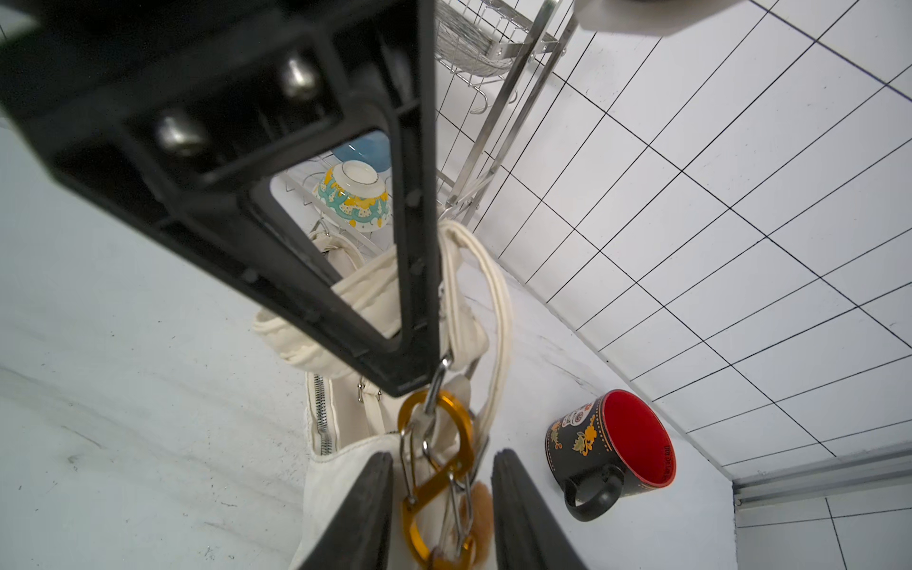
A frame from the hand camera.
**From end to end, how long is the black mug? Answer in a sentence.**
End to end, the black mug spans about 146 mm.

